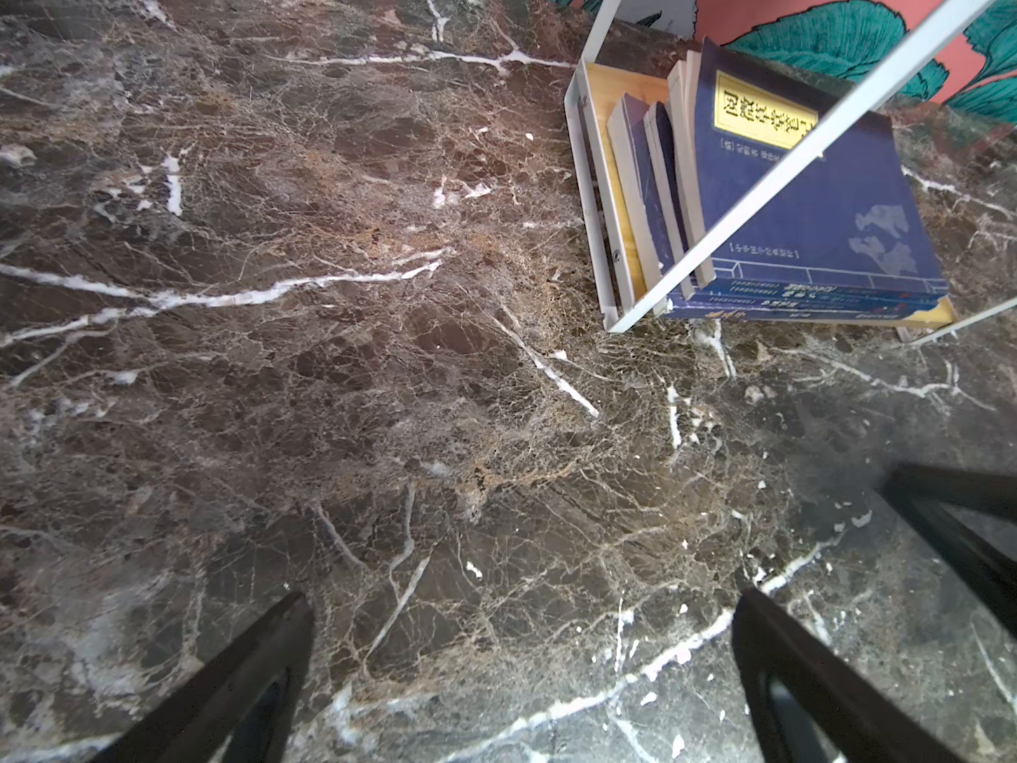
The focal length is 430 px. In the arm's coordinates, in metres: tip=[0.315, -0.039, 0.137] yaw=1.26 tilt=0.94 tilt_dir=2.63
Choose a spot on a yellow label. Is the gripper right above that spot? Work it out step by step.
Yellow label: at (763, 117)
Where the gripper would land: (446, 601)
Offset right in the picture: about 0.172 m
Offset up in the picture: about 0.254 m
Picture right, in the arm's axes = (cos(yaw), sin(yaw)) = (cos(1.26), sin(1.26)) = (0.306, 0.952)
Picture up, in the arm's axes = (-sin(yaw), cos(yaw)) = (-0.952, 0.306)
Move = offset right * picture right + offset up * picture up = 0.172 * (0.306, 0.952) + 0.254 * (-0.952, 0.306) = (-0.189, 0.241) m
Goal = tip + move = (0.315, -0.039) + (-0.189, 0.241) = (0.126, 0.202) m
Distance to move = sqrt((-0.189)^2 + 0.241^2) = 0.306 m
Lined up (within 0.02 m)? 0.306 >= 0.02, so no
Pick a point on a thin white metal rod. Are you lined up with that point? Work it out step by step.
Thin white metal rod: at (885, 75)
Where the gripper would land: (446, 601)
Offset right in the picture: about 0.103 m
Offset up in the picture: about 0.136 m
Picture right, in the arm's axes = (cos(yaw), sin(yaw)) = (cos(1.26), sin(1.26)) = (0.306, 0.952)
Picture up, in the arm's axes = (-sin(yaw), cos(yaw)) = (-0.952, 0.306)
Move = offset right * picture right + offset up * picture up = 0.103 * (0.306, 0.952) + 0.136 * (-0.952, 0.306) = (-0.098, 0.140) m
Goal = tip + move = (0.315, -0.039) + (-0.098, 0.140) = (0.217, 0.101) m
Distance to move = sqrt((-0.098)^2 + 0.140^2) = 0.171 m
Lined up (within 0.02 m)? 0.171 >= 0.02, so no
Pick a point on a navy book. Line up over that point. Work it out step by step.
Navy book: at (834, 236)
Where the gripper would land: (446, 601)
Offset right in the picture: about 0.223 m
Offset up in the picture: about 0.189 m
Picture right, in the arm's axes = (cos(yaw), sin(yaw)) = (cos(1.26), sin(1.26)) = (0.306, 0.952)
Picture up, in the arm's axes = (-sin(yaw), cos(yaw)) = (-0.952, 0.306)
Move = offset right * picture right + offset up * picture up = 0.223 * (0.306, 0.952) + 0.189 * (-0.952, 0.306) = (-0.112, 0.270) m
Goal = tip + move = (0.315, -0.039) + (-0.112, 0.270) = (0.203, 0.231) m
Distance to move = sqrt((-0.112)^2 + 0.270^2) = 0.292 m
Lined up before moving (within 0.02 m)? 0.292 >= 0.02, so no
